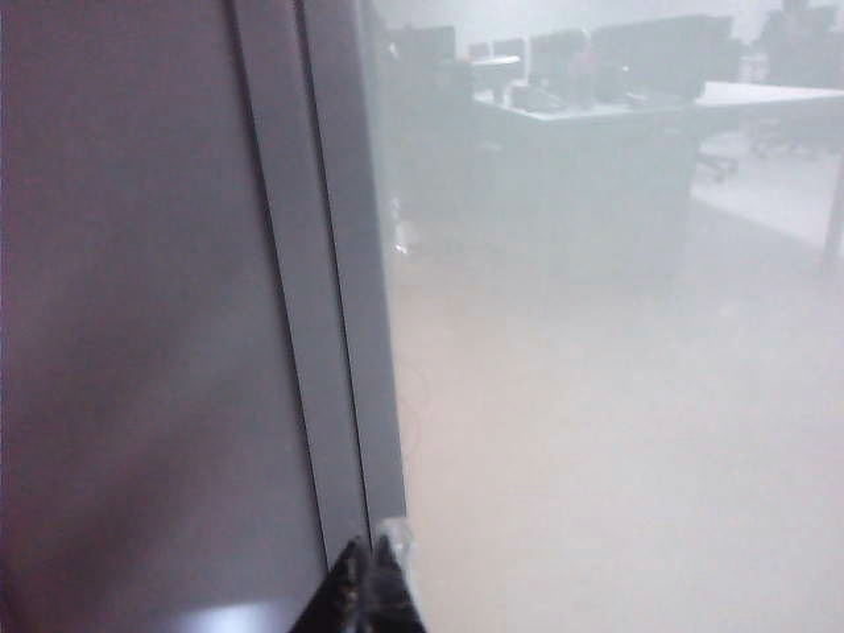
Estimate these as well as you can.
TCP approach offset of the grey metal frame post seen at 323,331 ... 21.5 centimetres
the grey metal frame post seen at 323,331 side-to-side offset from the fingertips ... 5.4 centimetres to the left
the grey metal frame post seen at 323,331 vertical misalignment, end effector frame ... 10.0 centimetres down
